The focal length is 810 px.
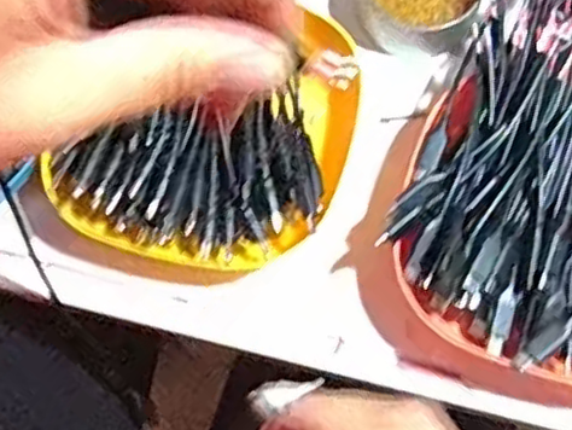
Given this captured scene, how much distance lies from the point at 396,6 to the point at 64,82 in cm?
27.7

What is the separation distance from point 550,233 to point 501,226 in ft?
0.07

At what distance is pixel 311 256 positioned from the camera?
1.251 ft

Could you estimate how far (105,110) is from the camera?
0.18m

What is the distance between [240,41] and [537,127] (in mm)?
206

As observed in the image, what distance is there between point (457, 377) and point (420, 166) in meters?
0.10

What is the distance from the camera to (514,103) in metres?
0.36

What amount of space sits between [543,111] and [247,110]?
0.13m

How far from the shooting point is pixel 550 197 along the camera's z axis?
1.151ft

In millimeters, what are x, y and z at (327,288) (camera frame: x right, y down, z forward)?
(19, 34, 377)

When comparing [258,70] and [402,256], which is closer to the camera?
[258,70]

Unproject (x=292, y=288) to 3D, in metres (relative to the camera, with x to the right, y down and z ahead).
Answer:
(0.003, 0.034, 0.378)

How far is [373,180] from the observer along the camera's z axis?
1.290 ft

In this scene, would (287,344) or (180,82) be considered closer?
(180,82)

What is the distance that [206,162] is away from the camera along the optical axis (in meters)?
0.37

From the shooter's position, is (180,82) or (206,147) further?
(206,147)

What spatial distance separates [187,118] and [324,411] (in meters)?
0.17

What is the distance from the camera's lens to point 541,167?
1.159 feet

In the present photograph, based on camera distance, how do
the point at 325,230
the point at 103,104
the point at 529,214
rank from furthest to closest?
the point at 325,230
the point at 529,214
the point at 103,104

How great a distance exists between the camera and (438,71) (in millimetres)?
413

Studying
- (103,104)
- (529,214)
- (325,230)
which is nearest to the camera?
(103,104)

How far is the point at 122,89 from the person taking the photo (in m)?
0.18

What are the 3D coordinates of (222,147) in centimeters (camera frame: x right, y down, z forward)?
(-2.9, -3.1, 37.1)
